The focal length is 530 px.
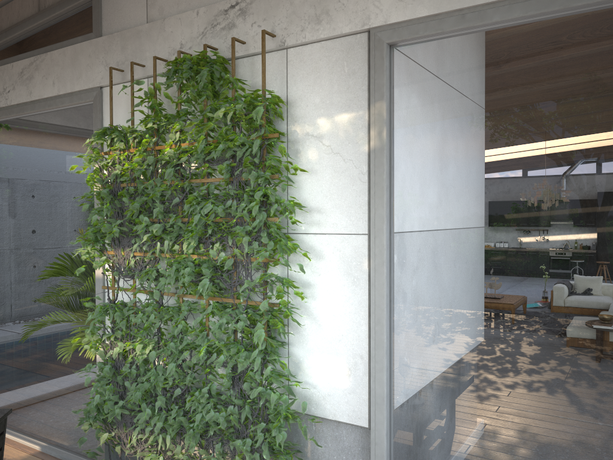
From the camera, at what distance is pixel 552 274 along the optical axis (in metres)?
2.14

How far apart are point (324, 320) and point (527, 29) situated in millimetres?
1602

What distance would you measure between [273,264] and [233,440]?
975 mm

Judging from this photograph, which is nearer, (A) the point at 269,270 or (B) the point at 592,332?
(B) the point at 592,332

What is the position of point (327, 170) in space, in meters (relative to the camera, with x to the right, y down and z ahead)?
(0.10, -0.30, 2.67)

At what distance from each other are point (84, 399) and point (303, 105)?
2.66 metres

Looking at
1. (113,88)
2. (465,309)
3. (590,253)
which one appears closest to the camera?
(590,253)

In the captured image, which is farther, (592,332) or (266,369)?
(266,369)

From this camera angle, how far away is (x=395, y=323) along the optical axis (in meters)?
2.51

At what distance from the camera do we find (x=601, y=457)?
2.06 metres

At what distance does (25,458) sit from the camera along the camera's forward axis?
154 inches

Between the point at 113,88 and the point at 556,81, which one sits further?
the point at 113,88

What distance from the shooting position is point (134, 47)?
3.36 metres

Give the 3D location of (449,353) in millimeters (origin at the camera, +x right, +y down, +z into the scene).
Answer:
(641, 552, 2372)

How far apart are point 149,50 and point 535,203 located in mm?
2423

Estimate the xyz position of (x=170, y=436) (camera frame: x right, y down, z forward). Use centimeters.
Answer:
(-76, 116, 298)

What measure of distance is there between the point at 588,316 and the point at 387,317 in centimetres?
84

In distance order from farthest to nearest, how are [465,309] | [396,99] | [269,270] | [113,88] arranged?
1. [113,88]
2. [269,270]
3. [396,99]
4. [465,309]

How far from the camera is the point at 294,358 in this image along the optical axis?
2.80 m

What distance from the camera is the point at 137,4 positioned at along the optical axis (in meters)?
3.39

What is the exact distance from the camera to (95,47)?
3.56 meters

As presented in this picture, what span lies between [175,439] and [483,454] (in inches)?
69.2

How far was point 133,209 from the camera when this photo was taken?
3.01 metres
